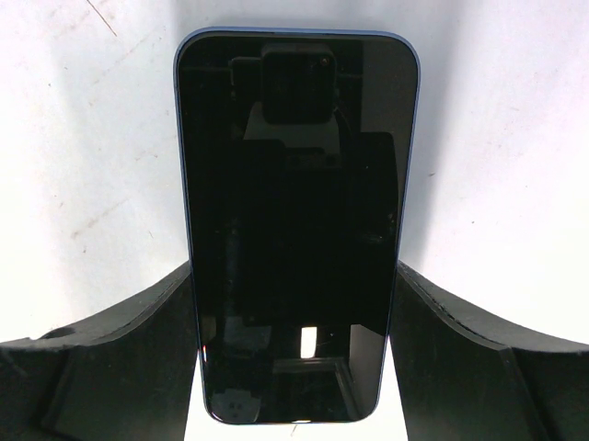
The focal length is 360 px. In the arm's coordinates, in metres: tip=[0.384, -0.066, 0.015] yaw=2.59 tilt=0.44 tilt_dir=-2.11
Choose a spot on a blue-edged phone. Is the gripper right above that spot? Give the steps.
Blue-edged phone: at (295, 220)
Going straight down, the gripper lands at: (295, 263)
Offset right in the image: about 0.001 m
Offset up in the image: about 0.031 m
Image right, in the arm's axes = (cos(yaw), sin(yaw)) = (cos(2.59), sin(2.59)) = (-0.852, 0.524)
Image up, in the arm's axes = (-sin(yaw), cos(yaw)) = (-0.524, -0.852)
Move = offset right * image right + offset up * image up = 0.001 * (-0.852, 0.524) + 0.031 * (-0.524, -0.852) = (-0.017, -0.026) m
Goal = tip + move = (0.384, -0.066) + (-0.017, -0.026) = (0.367, -0.092) m
Distance to move = sqrt((-0.017)^2 + (-0.026)^2) = 0.031 m
Lined up (within 0.02 m)? 0.031 >= 0.02, so no
